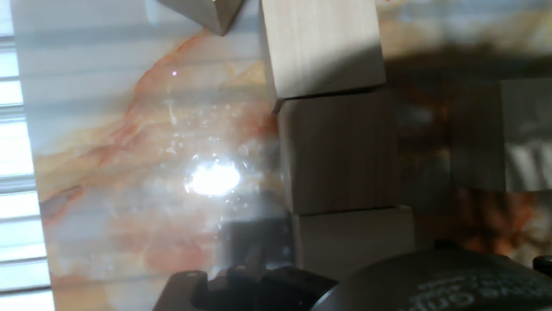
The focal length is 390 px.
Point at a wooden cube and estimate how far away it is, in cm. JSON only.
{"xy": [321, 44], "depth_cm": 20.4}
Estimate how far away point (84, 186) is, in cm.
25.2
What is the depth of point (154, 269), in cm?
25.4
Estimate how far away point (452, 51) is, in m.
0.269
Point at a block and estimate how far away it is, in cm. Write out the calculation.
Position in the image: (338, 129)
Edge pixels: (334, 97), (344, 210)
Size in the image = sqrt((344 - 334)^2 + (210 - 97)^2) = 113 px
Physical size ≈ 5.9 cm
Distance = focal length * physical size / size in the image = 390 * 5.9 / 113 = 20.4 cm
